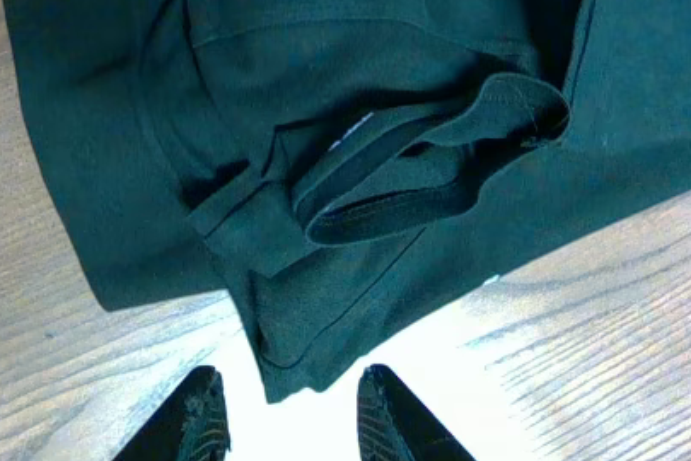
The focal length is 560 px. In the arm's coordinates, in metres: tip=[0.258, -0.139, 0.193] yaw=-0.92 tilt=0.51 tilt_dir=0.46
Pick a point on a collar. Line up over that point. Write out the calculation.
Collar: pixel (425, 171)
Going straight down, the gripper lands at: (250, 281)
Error right in the picture ≈ 0.089 m
Error up in the picture ≈ 0.056 m
Picture right, in the arm's axes = (cos(yaw), sin(yaw)) = (cos(-0.92), sin(-0.92)) = (0.606, -0.796)
Picture up, in the arm's axes = (-sin(yaw), cos(yaw)) = (0.796, 0.606)
Move = error right * picture right + error up * picture up = 0.089 * (0.606, -0.796) + 0.056 * (0.796, 0.606) = (0.099, -0.037) m
New position = tip + move = (0.258, -0.139) + (0.099, -0.037) = (0.357, -0.176) m
Distance to move = sqrt(0.099^2 + (-0.037)^2) = 0.106 m
Lined up before the move (within 0.02 m)? 0.106 >= 0.02, so no
